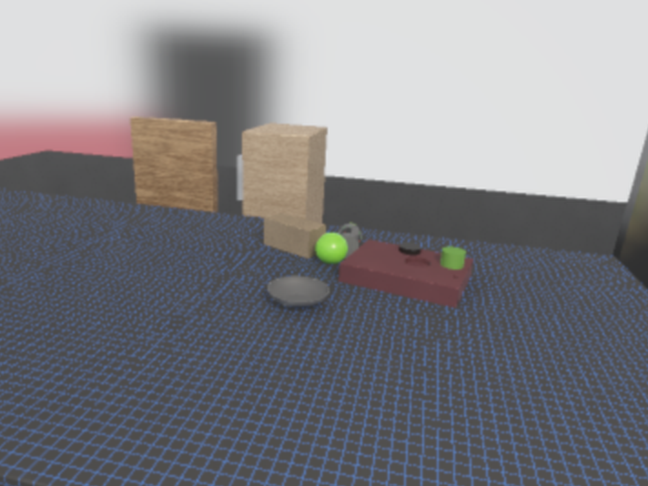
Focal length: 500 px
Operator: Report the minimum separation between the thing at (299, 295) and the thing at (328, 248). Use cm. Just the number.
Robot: 10.2
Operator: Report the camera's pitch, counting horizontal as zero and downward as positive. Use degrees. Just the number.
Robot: 19
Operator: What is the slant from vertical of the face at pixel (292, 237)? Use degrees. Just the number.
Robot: 1
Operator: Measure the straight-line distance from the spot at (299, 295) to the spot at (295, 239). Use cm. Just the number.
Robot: 19.0
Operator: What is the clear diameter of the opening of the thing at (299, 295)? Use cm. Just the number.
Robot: 8.9
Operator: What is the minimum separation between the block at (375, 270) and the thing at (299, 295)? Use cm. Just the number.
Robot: 6.2
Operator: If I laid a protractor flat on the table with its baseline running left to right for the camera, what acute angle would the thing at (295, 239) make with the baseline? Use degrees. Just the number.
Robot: 36
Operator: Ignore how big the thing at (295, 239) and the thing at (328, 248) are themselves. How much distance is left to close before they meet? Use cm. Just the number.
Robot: 1.5
